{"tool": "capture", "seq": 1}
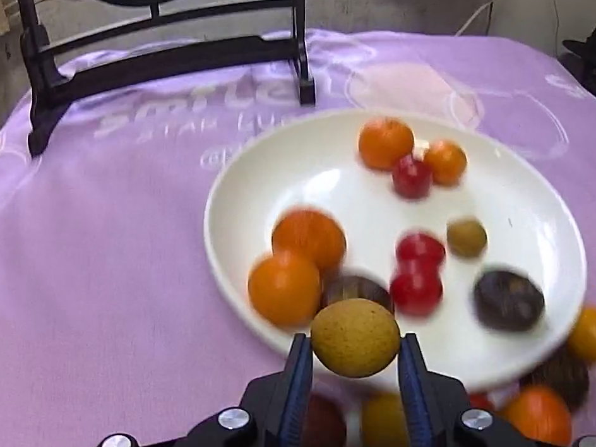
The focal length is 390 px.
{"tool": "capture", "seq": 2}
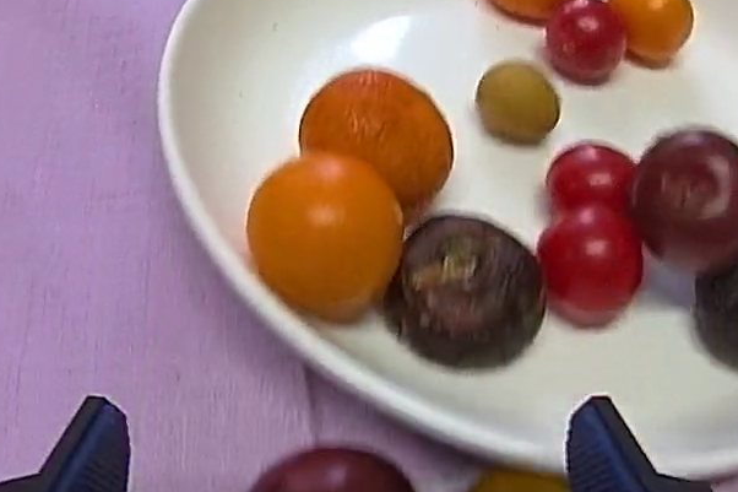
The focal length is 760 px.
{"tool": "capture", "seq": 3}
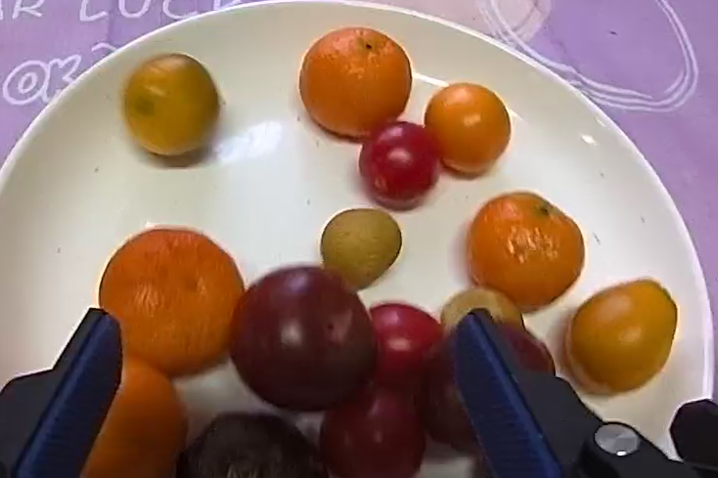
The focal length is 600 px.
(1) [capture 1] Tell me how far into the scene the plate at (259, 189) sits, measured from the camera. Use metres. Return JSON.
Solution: {"estimate_m": 0.278}
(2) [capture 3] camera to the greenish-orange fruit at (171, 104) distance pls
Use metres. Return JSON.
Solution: {"estimate_m": 0.209}
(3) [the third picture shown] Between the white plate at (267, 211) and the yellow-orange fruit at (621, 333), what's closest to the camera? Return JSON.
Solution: {"estimate": "yellow-orange fruit"}
